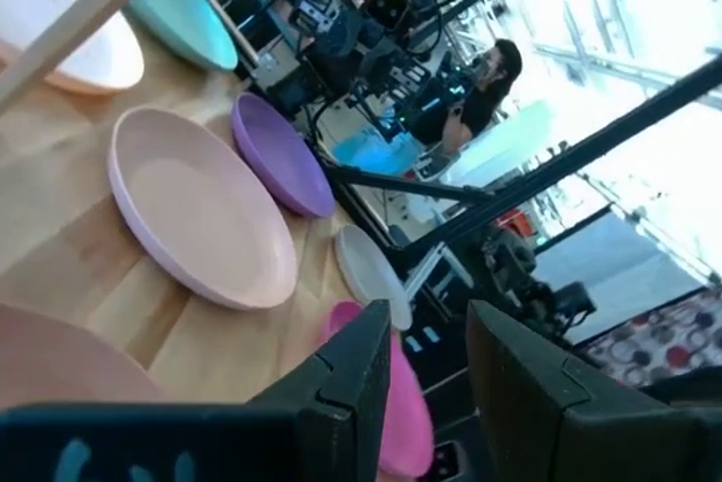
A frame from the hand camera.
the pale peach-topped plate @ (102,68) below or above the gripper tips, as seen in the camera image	above
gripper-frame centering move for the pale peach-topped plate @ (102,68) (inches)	left: 10.1 / up: 2.8
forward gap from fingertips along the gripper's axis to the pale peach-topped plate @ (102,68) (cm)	29.1
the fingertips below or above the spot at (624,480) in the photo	above
